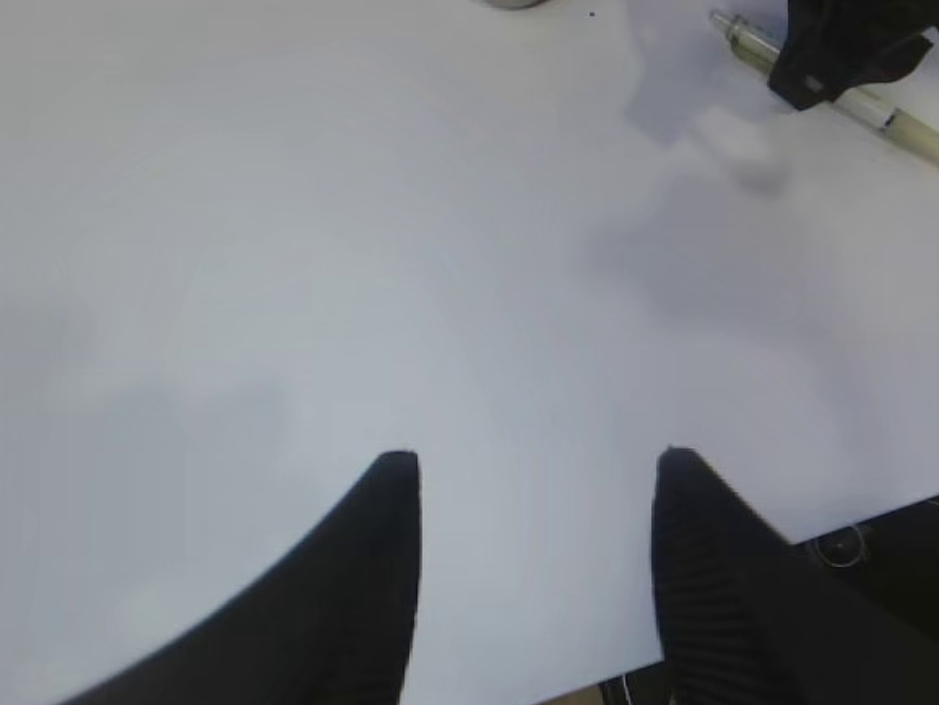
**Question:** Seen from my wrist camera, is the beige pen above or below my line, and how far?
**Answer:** Around 1.9 inches up, I think.

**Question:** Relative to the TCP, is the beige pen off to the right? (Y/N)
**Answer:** Y

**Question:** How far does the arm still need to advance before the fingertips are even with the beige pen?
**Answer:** Around 11.3 inches to go.

